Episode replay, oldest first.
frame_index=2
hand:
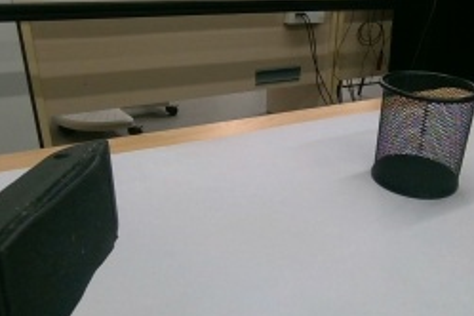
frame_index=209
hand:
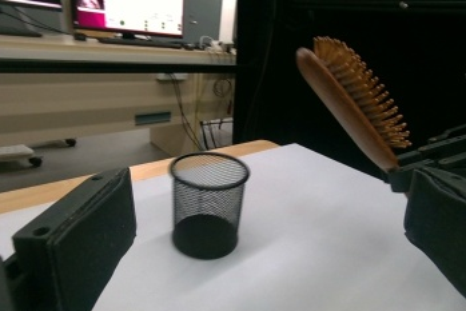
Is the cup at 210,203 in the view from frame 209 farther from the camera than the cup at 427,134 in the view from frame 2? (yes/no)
no
